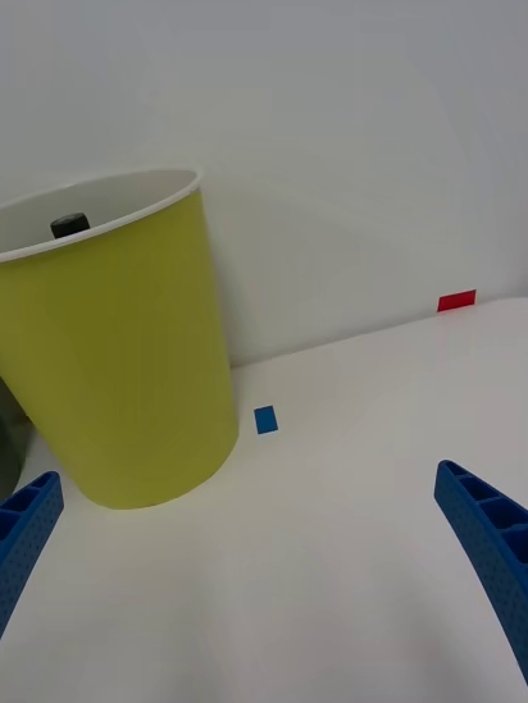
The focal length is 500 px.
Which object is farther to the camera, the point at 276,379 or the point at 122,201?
the point at 276,379

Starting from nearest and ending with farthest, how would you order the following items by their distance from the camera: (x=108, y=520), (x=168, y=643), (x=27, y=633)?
(x=168, y=643), (x=27, y=633), (x=108, y=520)

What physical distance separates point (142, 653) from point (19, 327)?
0.21 meters

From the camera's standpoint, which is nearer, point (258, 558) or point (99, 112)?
point (258, 558)

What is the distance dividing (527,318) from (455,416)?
0.604 ft

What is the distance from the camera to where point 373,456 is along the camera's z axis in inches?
16.13

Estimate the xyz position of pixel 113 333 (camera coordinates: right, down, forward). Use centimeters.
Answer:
(-9.6, -1.2, 31.8)

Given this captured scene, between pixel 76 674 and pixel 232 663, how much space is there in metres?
0.10

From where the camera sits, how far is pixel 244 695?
0.28 meters

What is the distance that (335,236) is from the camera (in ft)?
1.67

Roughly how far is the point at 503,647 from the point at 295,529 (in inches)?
5.53

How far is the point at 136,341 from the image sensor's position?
329 mm

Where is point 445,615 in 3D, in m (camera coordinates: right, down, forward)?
(0.104, 0.151, 0.294)

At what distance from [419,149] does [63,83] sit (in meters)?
0.33

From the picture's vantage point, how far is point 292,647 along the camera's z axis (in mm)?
293

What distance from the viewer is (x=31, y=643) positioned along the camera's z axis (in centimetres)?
32.3

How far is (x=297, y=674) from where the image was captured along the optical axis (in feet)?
0.92

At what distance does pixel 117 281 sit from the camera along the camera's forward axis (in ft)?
0.99

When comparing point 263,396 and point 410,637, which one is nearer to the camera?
point 410,637

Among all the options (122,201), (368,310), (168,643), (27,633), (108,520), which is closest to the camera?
(168,643)

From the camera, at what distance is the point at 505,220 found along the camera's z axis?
21.44 inches

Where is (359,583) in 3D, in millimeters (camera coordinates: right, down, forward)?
(60, 145, 319)

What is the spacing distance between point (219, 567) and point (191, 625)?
4.2 cm
